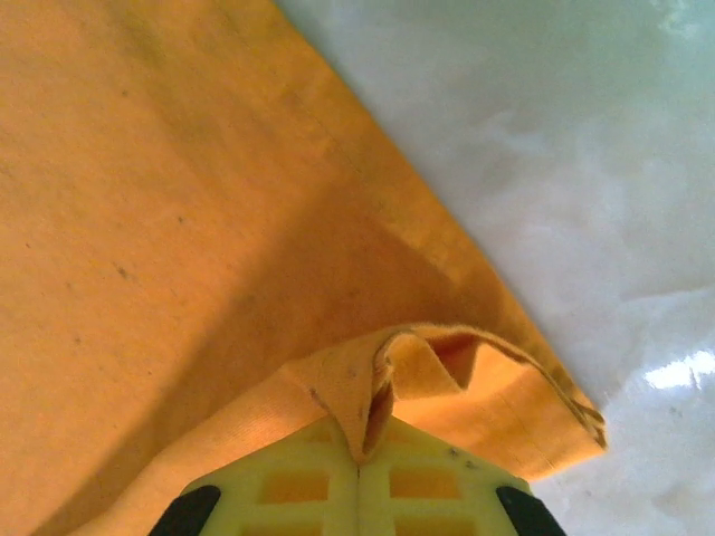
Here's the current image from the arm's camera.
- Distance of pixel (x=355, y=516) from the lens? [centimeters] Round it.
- 6 centimeters
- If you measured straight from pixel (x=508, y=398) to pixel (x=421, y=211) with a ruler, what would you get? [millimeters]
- 62 millimeters
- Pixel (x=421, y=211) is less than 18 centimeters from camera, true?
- yes
